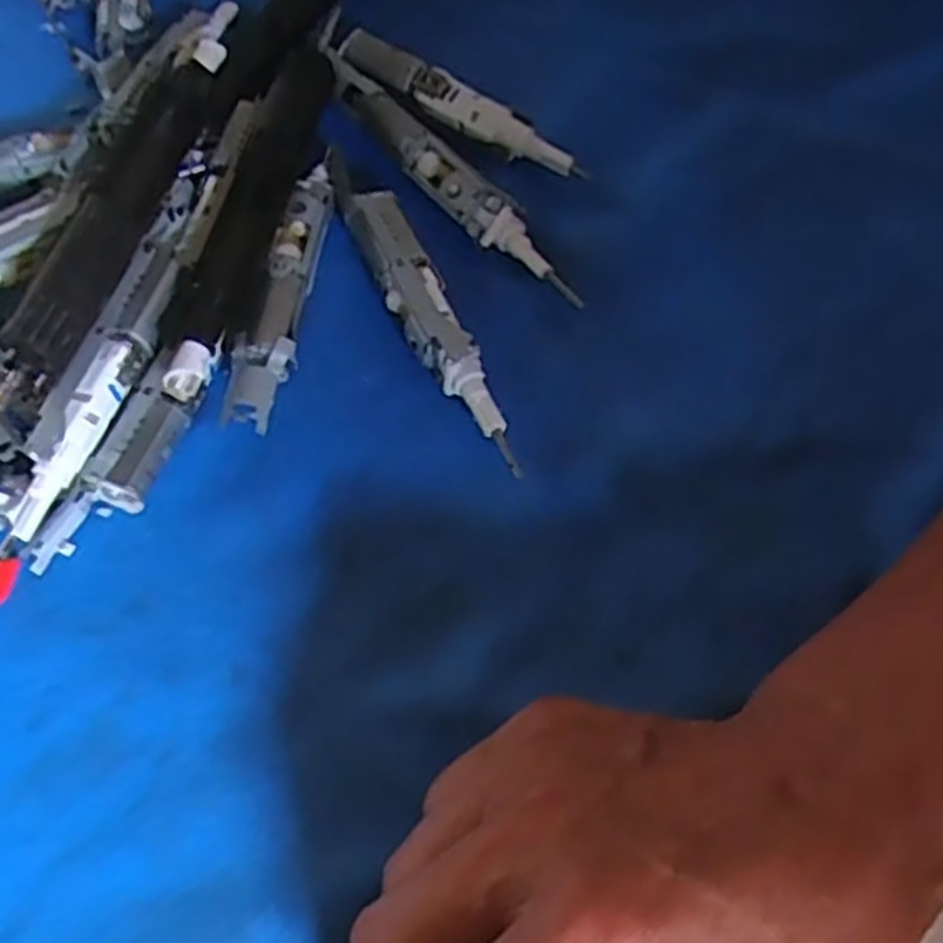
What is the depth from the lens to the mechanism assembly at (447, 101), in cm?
35.5
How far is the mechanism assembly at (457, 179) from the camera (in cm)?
34.1
